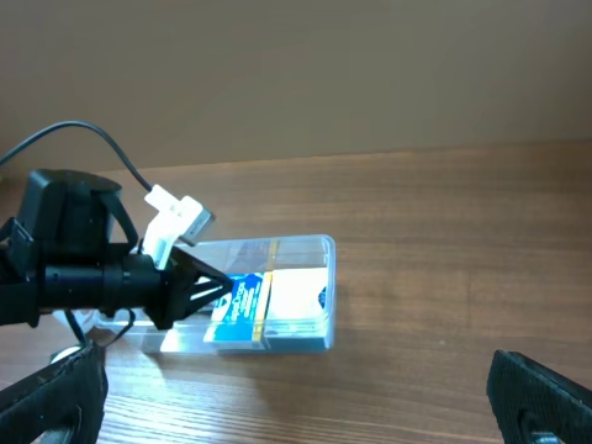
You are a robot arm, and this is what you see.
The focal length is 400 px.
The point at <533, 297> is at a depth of 51.3 cm.
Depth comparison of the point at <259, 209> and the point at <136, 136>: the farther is the point at <136, 136>.
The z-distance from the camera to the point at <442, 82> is 66.0 cm.
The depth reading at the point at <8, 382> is 60.5 cm.
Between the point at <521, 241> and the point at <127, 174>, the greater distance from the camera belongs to the point at <127, 174>.
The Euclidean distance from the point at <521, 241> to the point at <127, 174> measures 82.3 cm.
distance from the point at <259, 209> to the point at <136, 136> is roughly 34.4 cm
